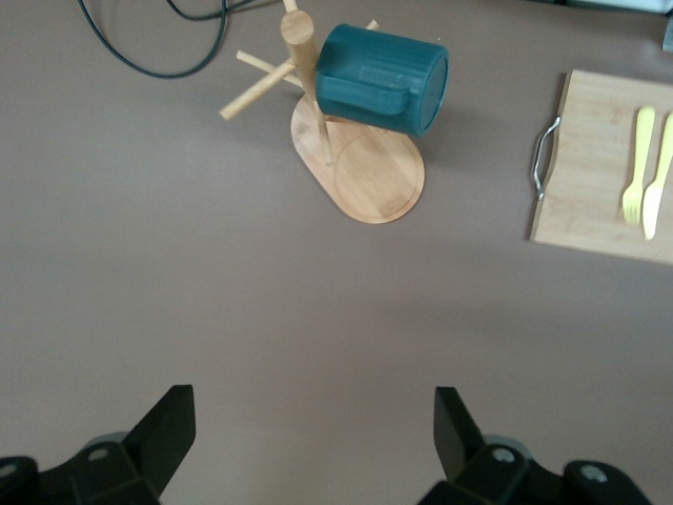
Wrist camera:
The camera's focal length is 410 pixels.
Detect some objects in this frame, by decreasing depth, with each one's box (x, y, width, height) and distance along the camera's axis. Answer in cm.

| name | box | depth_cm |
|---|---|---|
| wooden mug tree | [220, 0, 205, 224] | 58.3 |
| wooden cutting board | [530, 70, 143, 194] | 57.0 |
| yellow fork | [623, 106, 32, 119] | 56.9 |
| teal mug | [315, 24, 134, 112] | 32.5 |

